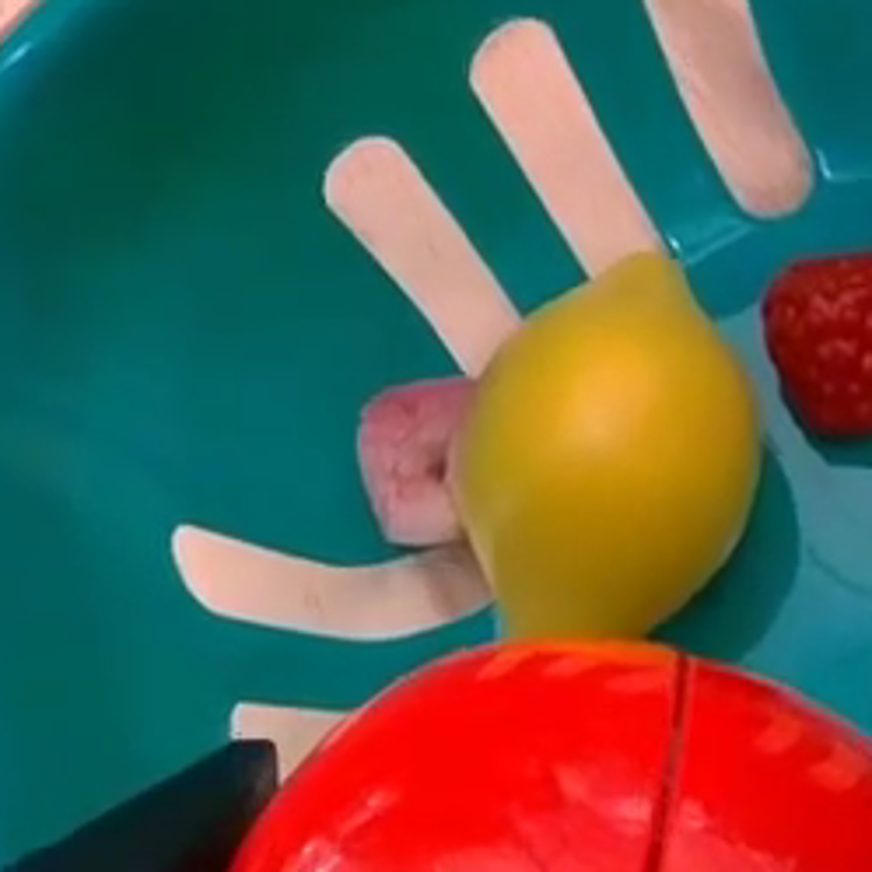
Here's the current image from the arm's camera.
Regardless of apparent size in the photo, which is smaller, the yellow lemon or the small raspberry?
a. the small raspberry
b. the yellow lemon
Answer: a.
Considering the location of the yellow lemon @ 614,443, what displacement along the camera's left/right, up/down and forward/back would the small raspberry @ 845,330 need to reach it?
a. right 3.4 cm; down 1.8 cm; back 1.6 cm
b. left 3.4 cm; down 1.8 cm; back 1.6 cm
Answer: b.
